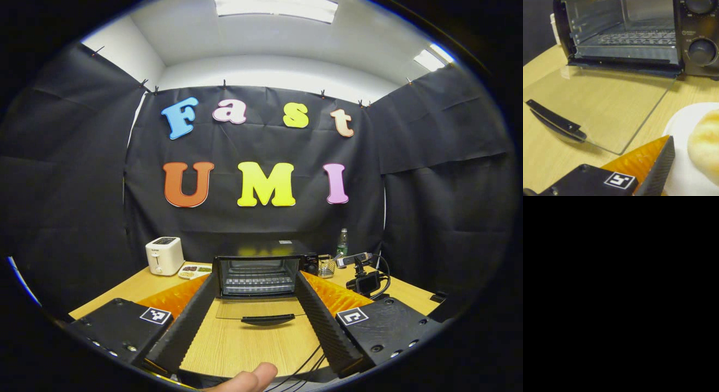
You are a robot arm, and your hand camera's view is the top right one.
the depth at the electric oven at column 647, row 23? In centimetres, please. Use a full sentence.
In this image, the depth of the electric oven at column 647, row 23 is roughly 38 centimetres.
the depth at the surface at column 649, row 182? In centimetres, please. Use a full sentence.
In this image, the depth of the surface at column 649, row 182 is roughly 9 centimetres.
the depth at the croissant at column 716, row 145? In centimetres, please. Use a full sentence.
In this image, the depth of the croissant at column 716, row 145 is roughly 11 centimetres.
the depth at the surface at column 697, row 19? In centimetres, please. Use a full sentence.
In this image, the depth of the surface at column 697, row 19 is roughly 15 centimetres.
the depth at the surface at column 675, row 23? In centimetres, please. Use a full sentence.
In this image, the depth of the surface at column 675, row 23 is roughly 17 centimetres.
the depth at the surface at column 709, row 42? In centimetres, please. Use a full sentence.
In this image, the depth of the surface at column 709, row 42 is roughly 17 centimetres.
